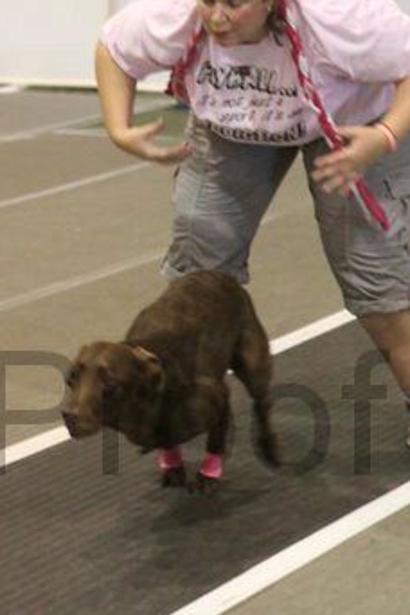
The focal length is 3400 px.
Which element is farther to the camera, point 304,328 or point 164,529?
point 304,328

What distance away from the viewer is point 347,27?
7213 mm

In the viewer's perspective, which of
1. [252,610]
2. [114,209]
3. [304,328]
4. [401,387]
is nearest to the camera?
[252,610]

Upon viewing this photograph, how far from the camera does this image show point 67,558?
7.12m

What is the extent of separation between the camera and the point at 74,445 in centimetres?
840

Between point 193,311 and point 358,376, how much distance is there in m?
2.00

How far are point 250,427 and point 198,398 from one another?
138 cm

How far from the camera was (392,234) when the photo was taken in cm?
781

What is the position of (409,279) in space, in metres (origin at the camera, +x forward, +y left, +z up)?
(7.91, -0.47, 0.06)

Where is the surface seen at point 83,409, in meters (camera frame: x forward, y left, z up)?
(6.70, 0.24, -0.20)

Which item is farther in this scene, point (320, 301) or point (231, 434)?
point (320, 301)

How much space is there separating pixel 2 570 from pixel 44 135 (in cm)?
899

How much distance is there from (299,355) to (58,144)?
19.8 ft

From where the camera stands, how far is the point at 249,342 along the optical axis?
763 centimetres

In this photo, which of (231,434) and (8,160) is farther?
(8,160)

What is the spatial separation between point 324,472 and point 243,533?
71cm

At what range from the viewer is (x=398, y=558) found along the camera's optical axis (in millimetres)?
7114

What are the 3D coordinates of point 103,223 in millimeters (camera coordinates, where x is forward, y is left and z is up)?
(12652, 378, 311)

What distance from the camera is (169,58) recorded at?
7502 millimetres

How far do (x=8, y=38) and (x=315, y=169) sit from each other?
11270mm

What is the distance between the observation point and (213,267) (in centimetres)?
782

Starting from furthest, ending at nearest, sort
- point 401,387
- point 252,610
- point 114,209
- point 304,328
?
1. point 114,209
2. point 304,328
3. point 401,387
4. point 252,610

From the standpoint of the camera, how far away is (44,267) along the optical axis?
37.7 ft
